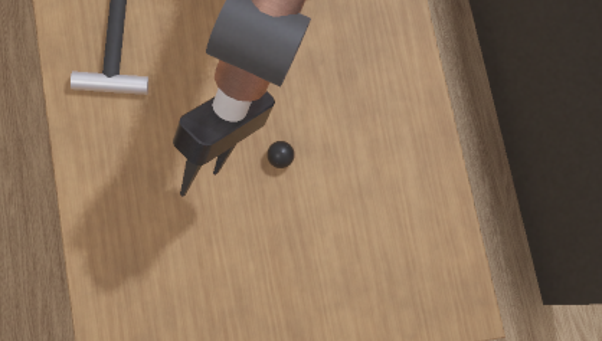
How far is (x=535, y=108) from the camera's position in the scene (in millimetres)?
1878

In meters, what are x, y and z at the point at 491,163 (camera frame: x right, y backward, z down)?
(0.443, -2.080, -0.019)

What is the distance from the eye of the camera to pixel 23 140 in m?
1.969

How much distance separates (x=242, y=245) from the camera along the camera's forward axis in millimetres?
1250

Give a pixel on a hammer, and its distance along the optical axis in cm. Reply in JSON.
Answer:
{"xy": [117, 15], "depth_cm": 125.6}

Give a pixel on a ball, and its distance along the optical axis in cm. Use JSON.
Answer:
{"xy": [280, 154], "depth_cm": 123.6}

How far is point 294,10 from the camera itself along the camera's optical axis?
88.7 centimetres

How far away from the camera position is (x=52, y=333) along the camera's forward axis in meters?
1.912

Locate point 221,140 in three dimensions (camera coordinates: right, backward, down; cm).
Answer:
(-8.9, -97.0, -3.4)

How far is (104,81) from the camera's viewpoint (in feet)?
4.060

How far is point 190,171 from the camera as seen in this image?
1.039m

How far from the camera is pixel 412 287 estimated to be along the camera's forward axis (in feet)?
4.157
